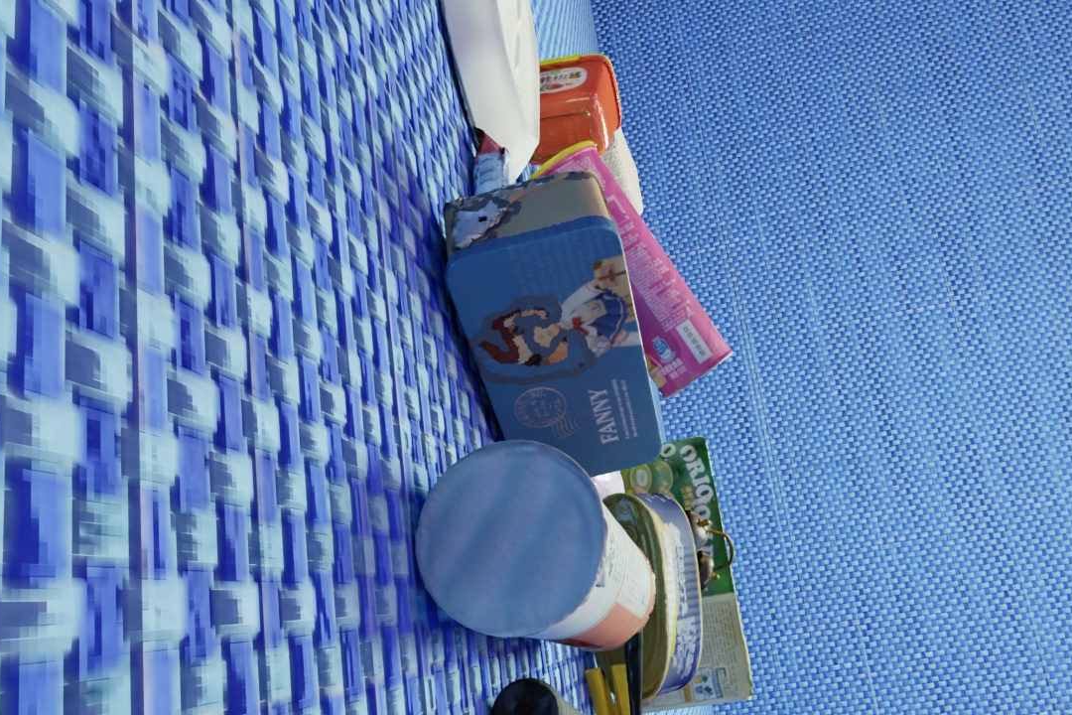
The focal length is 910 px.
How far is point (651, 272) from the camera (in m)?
0.71
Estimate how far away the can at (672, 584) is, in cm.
67.1
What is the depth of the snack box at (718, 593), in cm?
85.2
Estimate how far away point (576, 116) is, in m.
0.76
